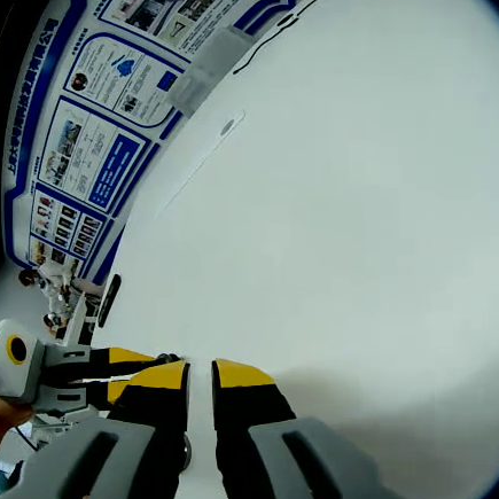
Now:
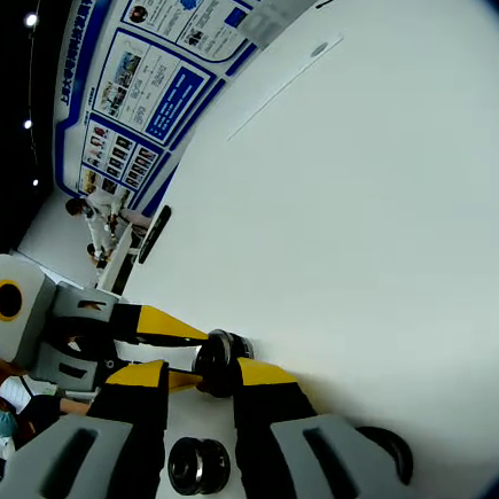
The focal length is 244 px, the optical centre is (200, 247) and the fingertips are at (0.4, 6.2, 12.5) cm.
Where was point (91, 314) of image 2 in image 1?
[75, 360]
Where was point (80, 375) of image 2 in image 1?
[76, 398]
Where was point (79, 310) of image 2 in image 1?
[65, 358]
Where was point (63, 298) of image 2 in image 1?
[51, 353]
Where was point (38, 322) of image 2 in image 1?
[36, 369]
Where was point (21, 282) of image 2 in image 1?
[24, 337]
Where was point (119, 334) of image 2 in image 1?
[97, 371]
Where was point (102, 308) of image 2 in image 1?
[82, 354]
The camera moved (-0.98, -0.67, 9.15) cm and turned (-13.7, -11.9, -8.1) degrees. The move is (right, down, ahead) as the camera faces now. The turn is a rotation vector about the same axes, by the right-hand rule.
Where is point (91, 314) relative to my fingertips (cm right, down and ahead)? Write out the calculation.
In image 1: (75, 360)
Lens distortion: too large to triangulate
Estimated depth ≈ 15.7 cm
Right of the camera ≈ -7.8 cm
Down from the camera ≈ 4.8 cm
From the fingertips = (right, down, depth) − fingertips = (-7.8, 4.8, 15.7) − (0.4, 6.2, 12.5) = (-8.2, -1.4, 3.2) cm
Would the fingertips close on that exact spot? no
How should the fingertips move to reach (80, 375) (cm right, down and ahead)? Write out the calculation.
In image 1: (76, 398)
Lens distortion: too large to triangulate
Estimated depth ≈ 13.2 cm
Right of the camera ≈ -8.0 cm
Down from the camera ≈ 8.6 cm
From the fingertips = (right, down, depth) − fingertips = (-8.0, 8.6, 13.2) − (0.4, 6.2, 12.5) = (-8.4, 2.4, 0.7) cm
Would the fingertips close on that exact spot? no
